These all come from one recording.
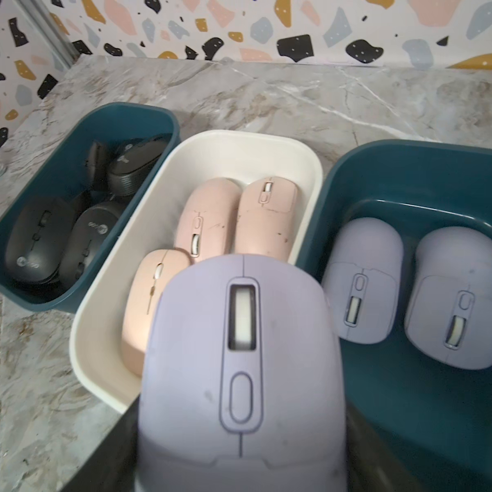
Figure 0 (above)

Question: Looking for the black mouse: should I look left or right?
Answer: Left.

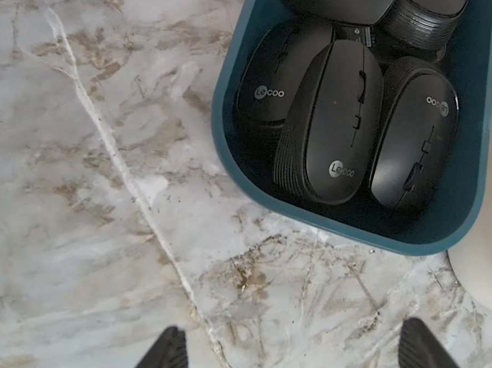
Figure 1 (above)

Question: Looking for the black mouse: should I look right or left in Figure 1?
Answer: Right.

